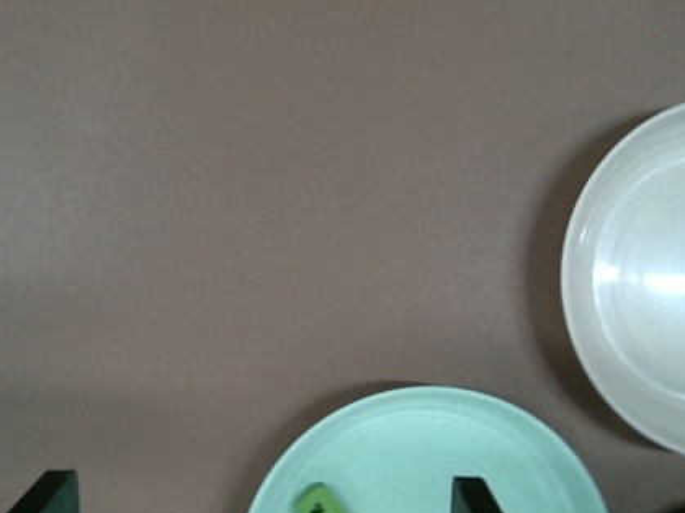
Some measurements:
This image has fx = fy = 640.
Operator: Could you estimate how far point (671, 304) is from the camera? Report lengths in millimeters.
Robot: About 365 mm.
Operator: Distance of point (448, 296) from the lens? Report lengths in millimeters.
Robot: About 359 mm.
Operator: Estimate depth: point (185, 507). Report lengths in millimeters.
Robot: About 339 mm.
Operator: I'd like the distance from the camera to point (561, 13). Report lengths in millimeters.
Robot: About 372 mm.
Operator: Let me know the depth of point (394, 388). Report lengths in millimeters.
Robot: About 354 mm.
